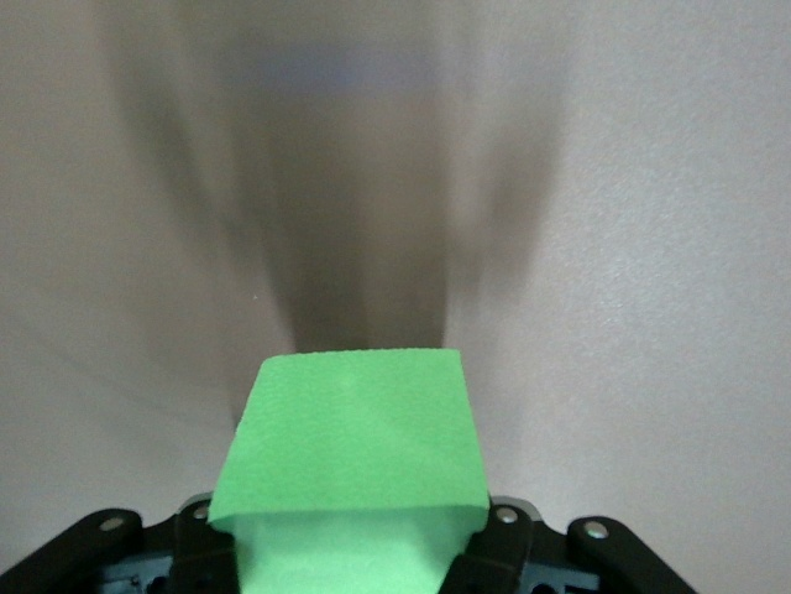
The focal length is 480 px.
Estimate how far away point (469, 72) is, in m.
0.14
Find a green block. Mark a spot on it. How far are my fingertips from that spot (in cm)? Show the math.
Where the fingertips would meet: at (369, 483), depth ≈ 16.4 cm
Green block: at (352, 491), depth ≈ 10.2 cm
Ahead = object depth - fingertip depth = 10.2 - 16.4 = -6.2 cm
Right of the fingertips ≈ 0.0 cm
Down from the fingertips ≈ -2.2 cm
Straight-line distance = sqrt(ahead^2 + right^2 + down^2) = sqrt((-6.2)^2 + 0.0^2 + (-2.2)^2) = 6.6 cm
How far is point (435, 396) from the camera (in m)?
0.13
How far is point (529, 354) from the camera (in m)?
0.18
